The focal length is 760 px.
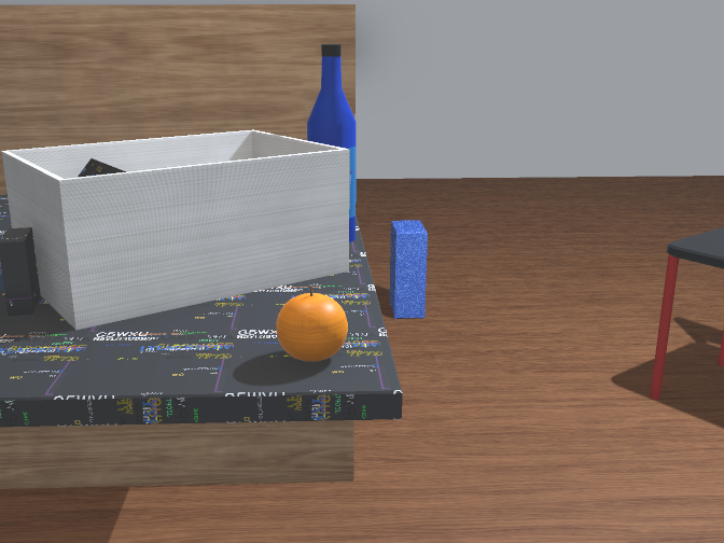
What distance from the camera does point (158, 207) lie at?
0.873 m

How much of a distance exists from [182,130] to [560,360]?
1503 millimetres

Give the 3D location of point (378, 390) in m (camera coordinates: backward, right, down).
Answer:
(-0.713, 0.015, 0.111)

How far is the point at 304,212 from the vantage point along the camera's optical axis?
3.274 ft

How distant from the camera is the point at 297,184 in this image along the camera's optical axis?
981mm

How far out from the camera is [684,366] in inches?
96.90

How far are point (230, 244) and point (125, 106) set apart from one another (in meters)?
0.722

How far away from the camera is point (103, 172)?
3.232 ft

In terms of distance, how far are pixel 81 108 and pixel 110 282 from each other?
2.591ft

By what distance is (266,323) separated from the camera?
873mm

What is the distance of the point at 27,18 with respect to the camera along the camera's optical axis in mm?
1459

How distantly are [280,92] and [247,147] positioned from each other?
1.198 ft

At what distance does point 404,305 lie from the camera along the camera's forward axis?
2.827 meters

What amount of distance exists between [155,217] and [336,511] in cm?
103.4

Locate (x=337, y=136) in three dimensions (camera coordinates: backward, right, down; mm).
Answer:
(-1151, -37, -204)

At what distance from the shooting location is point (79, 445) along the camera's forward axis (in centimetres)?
173.9

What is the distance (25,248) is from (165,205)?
170mm

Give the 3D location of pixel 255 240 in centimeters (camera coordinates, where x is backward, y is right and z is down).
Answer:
(-96.3, -13.5, -3.9)
